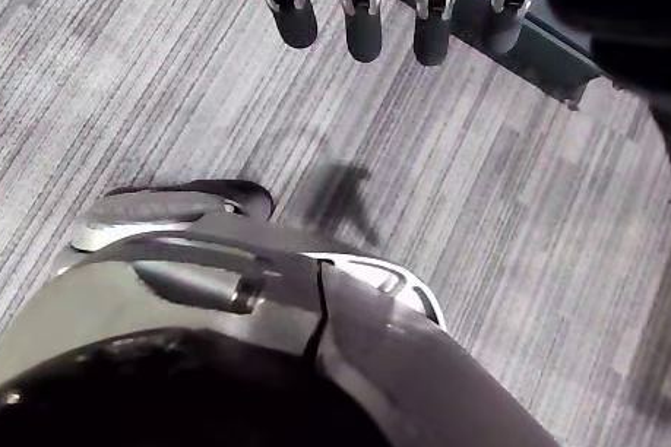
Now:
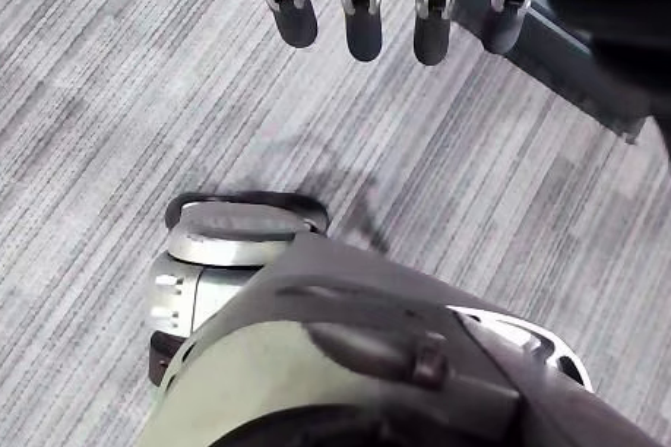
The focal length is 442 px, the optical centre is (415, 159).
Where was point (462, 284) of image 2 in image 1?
[412, 256]
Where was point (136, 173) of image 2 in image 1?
[64, 167]
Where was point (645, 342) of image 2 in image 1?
[595, 301]
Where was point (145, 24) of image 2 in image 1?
[62, 11]
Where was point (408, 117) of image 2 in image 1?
[350, 94]
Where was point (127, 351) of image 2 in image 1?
hidden
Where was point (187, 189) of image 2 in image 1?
[121, 181]
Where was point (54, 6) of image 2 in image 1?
out of view
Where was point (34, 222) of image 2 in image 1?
out of view
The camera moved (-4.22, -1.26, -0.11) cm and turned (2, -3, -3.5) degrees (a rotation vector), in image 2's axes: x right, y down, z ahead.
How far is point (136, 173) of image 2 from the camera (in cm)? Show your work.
In image 1: (64, 167)
Lens distortion: small
Without the rotation = (64, 167) rotated by (-2, 3, 3.5) degrees = (100, 162)
Parallax in x = 100 - 136 = -36 px
Pixels from centre = 100 - 415 = -315 px
Depth = (focal length * move right - pixels from centre * move ahead) / parallax = (442 * (-4.22) - (-315) * (-0.11)) / (-36) = (-1865.24 - 34.65) / (-36) = -1899.89 / (-36) = 52.8 cm
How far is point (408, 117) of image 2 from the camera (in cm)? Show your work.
In image 1: (350, 94)
Lens distortion: small
Without the rotation = (350, 94) rotated by (-2, 3, 3.5) degrees = (377, 107)
Parallax in x = 377 - 408 = -31 px
Pixels from centre = 377 - 415 = -38 px
Depth = (focal length * move right - pixels from centre * move ahead) / parallax = (442 * (-4.22) - (-38) * (-0.11)) / (-31) = (-1865.24 - 4.18) / (-31) = -1869.42 / (-31) = 60.3 cm
